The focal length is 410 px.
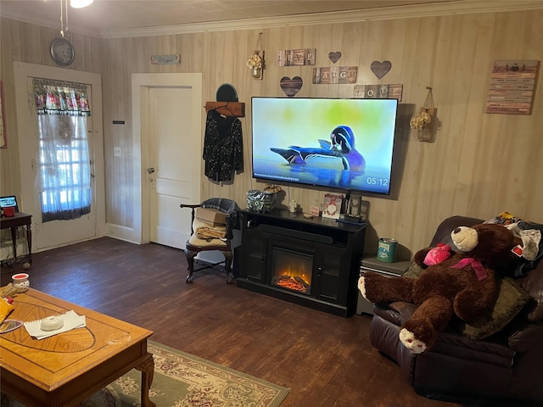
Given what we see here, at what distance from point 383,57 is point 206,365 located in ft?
9.16

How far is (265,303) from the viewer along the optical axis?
3660mm

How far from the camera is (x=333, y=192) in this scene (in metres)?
3.83

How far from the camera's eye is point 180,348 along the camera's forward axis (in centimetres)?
286

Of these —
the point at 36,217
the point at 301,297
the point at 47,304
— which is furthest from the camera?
the point at 36,217

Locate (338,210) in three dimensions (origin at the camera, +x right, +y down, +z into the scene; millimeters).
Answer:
(623, 67, 3768)

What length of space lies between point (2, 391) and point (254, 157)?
9.27 ft

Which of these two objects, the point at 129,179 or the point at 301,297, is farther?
the point at 129,179

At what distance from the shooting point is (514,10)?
9.73 feet

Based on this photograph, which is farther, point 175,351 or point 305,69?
point 305,69

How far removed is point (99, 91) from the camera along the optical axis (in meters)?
5.08

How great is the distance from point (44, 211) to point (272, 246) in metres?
2.81

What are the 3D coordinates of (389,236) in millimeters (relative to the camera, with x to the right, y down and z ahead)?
(1051, 292, 3646)

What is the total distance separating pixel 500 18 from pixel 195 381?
3.31 m

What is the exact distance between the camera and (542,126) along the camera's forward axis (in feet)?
9.80

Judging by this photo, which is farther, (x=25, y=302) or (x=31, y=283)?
(x=31, y=283)

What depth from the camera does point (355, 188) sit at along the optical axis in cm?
362

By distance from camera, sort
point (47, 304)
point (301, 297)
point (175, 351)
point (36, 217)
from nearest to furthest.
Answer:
1. point (47, 304)
2. point (175, 351)
3. point (301, 297)
4. point (36, 217)

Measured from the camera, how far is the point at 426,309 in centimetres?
235

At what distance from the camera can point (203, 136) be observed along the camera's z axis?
4504 millimetres

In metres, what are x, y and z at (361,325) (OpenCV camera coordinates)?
(0.74, 1.01, 3.37)

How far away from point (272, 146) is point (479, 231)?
2086 mm

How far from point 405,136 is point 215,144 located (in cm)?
194
